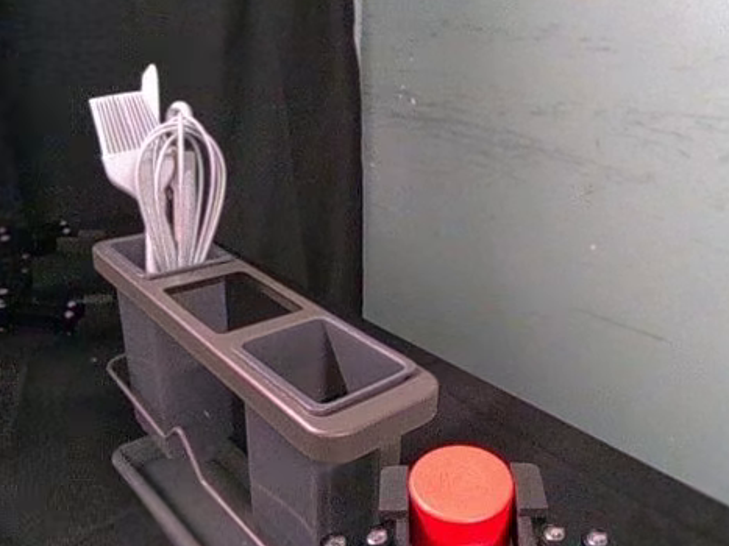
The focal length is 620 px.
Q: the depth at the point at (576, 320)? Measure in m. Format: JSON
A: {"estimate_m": 0.80}
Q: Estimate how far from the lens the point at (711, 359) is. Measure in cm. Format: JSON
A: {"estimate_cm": 68}
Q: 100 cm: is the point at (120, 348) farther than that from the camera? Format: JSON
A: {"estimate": false}
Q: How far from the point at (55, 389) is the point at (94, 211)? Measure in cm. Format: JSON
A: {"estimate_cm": 46}
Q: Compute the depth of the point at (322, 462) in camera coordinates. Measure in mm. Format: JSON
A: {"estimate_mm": 229}
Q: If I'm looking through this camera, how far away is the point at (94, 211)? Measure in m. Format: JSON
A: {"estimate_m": 0.91}
